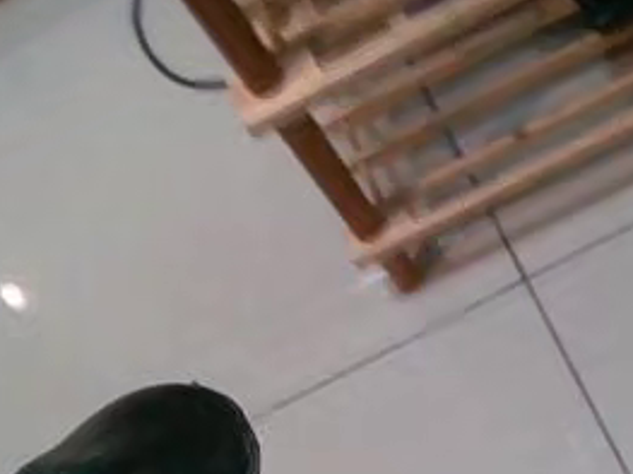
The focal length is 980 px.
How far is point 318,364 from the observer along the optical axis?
0.791 metres

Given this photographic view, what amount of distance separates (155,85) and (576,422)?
50.1 cm

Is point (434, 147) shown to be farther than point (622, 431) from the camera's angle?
Yes

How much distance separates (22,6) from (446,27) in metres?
0.634

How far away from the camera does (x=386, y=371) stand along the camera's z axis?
0.766 m

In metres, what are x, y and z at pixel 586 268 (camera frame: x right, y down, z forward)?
(0.205, 0.023, 0.730)

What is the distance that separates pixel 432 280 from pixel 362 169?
10.3 cm

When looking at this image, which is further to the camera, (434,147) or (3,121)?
(3,121)

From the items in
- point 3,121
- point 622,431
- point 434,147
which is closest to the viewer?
point 622,431

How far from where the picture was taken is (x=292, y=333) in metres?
0.811

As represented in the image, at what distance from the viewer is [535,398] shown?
0.710 metres

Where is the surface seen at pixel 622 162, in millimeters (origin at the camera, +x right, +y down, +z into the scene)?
(237, -59, 747)

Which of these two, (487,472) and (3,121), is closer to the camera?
(487,472)

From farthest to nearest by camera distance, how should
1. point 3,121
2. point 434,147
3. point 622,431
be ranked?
point 3,121 > point 434,147 > point 622,431

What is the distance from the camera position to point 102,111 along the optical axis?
96.4cm

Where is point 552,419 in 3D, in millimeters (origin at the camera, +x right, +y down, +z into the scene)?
(172, 134, 698)

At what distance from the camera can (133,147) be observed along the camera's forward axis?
3.064 ft

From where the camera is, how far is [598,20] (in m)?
0.751

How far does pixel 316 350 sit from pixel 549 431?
20.3 centimetres

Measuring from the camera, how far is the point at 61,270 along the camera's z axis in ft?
3.000

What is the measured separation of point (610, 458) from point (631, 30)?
0.331 metres

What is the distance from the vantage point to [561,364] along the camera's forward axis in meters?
0.711

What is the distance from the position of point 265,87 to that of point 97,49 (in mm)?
476
